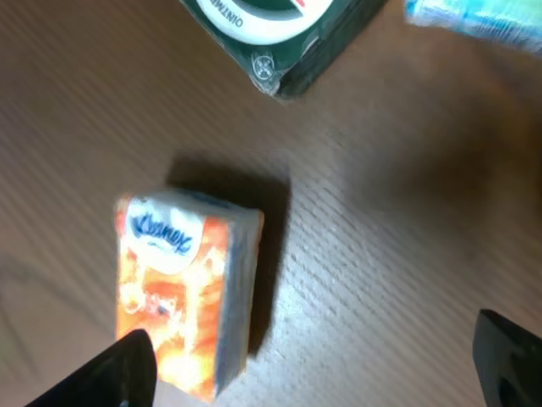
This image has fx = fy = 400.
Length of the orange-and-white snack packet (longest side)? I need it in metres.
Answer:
0.074m
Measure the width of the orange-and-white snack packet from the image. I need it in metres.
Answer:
0.052m
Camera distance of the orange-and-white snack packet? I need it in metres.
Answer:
0.139m
